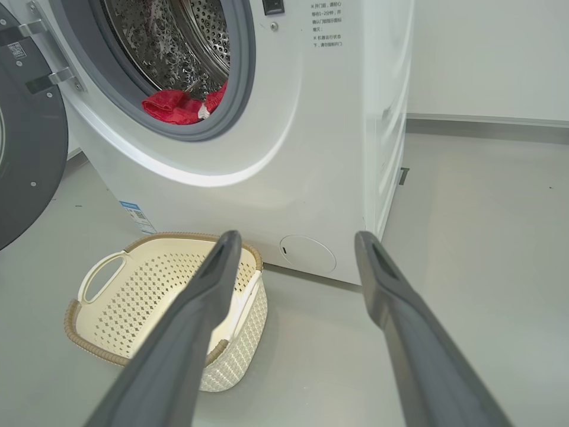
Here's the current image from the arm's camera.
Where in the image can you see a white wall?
(529, 59)
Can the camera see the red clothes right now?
yep
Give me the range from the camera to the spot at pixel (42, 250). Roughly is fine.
~83 cm
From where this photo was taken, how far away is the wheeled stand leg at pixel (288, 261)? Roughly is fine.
not in frame
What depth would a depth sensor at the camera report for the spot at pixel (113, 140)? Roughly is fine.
~55 cm
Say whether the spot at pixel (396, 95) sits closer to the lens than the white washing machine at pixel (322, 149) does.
nope
